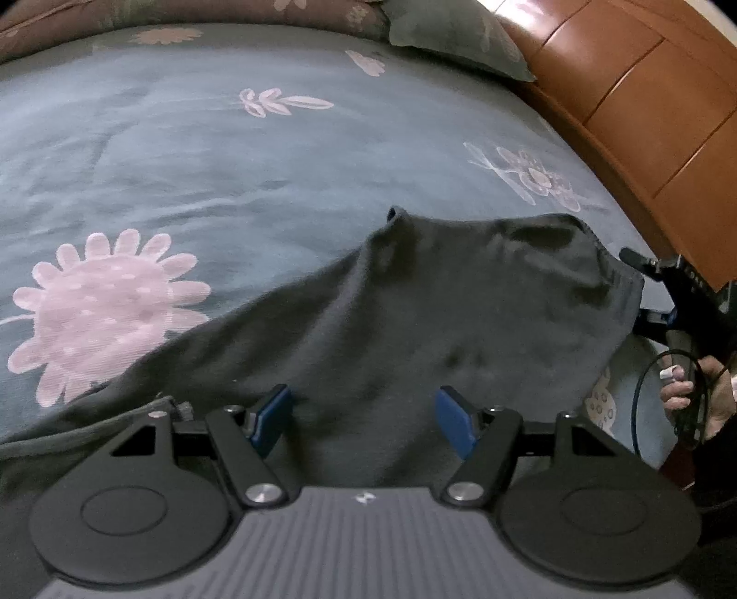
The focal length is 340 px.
- the point at [117, 445] depth from viewpoint: 6.8 cm
- d(the point at [513, 134], the point at [243, 89]): 47.3 cm
- camera range to the point at [196, 246]: 21.0 cm
- the point at [345, 581] camera depth: 3.8 cm
- the point at [513, 134] camera depth: 53.5 cm
- Euclidean distance the point at [345, 581] to the point at [411, 450]: 14.1 cm
